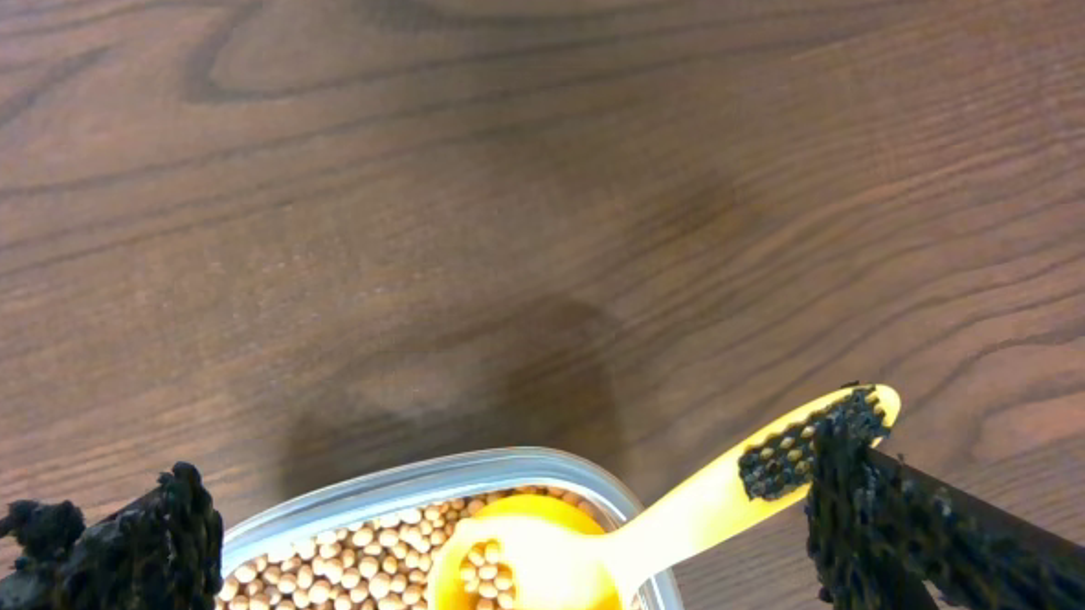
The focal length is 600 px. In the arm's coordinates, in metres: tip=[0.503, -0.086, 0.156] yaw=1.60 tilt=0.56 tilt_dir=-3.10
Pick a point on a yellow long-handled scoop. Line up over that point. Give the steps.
Yellow long-handled scoop: pixel (682, 509)
Going straight down, the gripper lands at: (495, 448)
Gap right in the image ≈ 0.054 m
Gap up in the image ≈ -0.016 m
Image right, in the arm's axes = (cos(yaw), sin(yaw)) = (cos(1.60), sin(1.60)) = (-0.029, 1.000)
Image up, in the arm's axes = (-sin(yaw), cos(yaw)) = (-1.000, -0.029)
Move = gap right × image right + gap up × image up = 0.054 × (-0.029, 1.000) + (-0.016) × (-1.000, -0.029) = (0.014, 0.054) m
New position = tip + move = (0.503, -0.086) + (0.014, 0.054) = (0.517, -0.032) m
Distance to move = √(0.014² + 0.054²) = 0.056 m
Lined up already (within 0.02 m)? 0.056 ≥ 0.02, so no
